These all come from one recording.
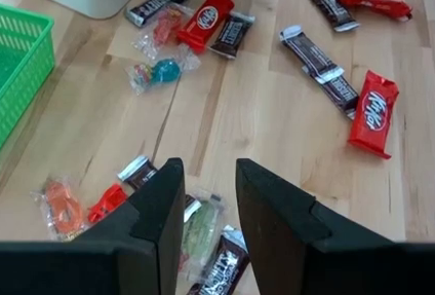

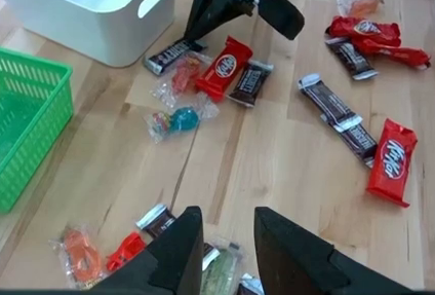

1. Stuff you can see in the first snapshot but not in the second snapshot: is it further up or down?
down
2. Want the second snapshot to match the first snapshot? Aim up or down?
down
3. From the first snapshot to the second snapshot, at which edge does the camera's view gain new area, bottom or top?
top
